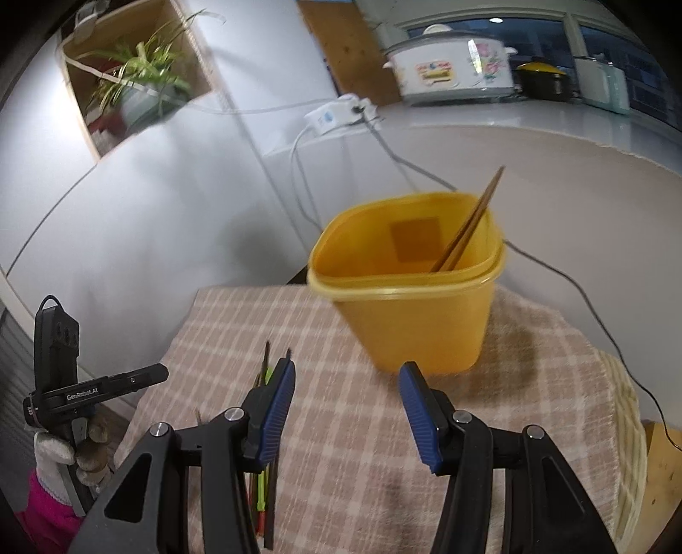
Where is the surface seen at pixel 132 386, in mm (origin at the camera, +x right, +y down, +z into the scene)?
(-200, 86, 177)

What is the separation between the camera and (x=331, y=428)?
24.0 centimetres

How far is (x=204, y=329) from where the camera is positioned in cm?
43.1

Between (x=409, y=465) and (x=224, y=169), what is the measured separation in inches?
23.65

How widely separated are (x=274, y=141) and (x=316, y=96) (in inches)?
7.59

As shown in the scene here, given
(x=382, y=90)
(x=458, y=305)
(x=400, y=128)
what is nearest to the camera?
(x=458, y=305)

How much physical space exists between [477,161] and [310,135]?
13.41 inches

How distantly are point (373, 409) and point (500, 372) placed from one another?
0.434 feet

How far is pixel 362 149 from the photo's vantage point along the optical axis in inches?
13.74

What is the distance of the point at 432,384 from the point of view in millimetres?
239

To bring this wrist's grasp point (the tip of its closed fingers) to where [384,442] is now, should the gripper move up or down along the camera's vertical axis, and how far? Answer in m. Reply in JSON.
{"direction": "down", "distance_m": 0.099}

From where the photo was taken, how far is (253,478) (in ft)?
0.693

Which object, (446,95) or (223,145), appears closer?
(446,95)

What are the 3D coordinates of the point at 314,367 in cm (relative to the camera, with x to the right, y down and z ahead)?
(-3.4, 8.6, 30.2)

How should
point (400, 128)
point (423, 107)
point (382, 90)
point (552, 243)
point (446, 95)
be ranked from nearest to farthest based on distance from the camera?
point (552, 243) → point (400, 128) → point (446, 95) → point (423, 107) → point (382, 90)

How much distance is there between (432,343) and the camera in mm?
198

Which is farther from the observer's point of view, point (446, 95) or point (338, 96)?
point (338, 96)

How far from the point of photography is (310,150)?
1.381 feet

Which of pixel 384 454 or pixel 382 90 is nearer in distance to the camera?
pixel 384 454

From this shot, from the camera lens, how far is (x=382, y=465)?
0.197 metres

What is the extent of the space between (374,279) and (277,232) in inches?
20.76

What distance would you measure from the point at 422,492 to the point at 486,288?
0.172 m

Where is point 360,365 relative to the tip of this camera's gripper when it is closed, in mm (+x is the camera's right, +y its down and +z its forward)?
(18, 41, 155)

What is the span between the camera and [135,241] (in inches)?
15.34

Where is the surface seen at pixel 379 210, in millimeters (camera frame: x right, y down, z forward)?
(34, -81, 239)

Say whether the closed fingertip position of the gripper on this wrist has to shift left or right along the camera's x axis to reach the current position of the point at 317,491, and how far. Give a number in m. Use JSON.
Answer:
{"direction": "left", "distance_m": 0.025}

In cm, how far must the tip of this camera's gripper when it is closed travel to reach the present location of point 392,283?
5.9
